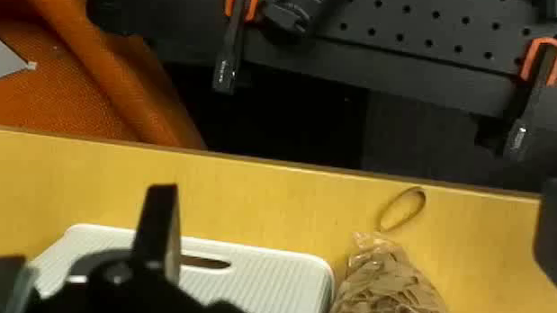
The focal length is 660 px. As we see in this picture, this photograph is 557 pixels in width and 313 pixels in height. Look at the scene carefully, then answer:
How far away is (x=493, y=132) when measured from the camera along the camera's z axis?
64.6 cm

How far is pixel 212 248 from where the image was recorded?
2.185 feet

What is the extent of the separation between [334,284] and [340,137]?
2.754ft

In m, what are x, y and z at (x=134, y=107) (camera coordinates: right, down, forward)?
(-0.185, -0.063, 0.835)

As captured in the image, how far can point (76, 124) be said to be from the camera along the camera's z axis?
3.552 ft

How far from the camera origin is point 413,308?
539 millimetres

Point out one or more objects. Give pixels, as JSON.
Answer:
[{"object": "single loose band", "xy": [422, 198]}]

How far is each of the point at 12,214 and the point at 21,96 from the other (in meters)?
0.445

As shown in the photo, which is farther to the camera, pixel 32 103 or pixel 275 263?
pixel 32 103

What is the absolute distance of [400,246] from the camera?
0.641 metres

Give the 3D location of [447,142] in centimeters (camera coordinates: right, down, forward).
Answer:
(36.5, -3.1, 145.4)

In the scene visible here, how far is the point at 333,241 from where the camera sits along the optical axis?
2.151 ft

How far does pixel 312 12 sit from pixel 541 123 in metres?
0.230

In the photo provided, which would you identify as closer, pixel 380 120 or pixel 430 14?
pixel 430 14

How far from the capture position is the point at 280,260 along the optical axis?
2.119ft

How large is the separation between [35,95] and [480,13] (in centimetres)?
77.5

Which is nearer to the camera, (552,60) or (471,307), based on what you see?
(552,60)

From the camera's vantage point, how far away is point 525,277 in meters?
0.636
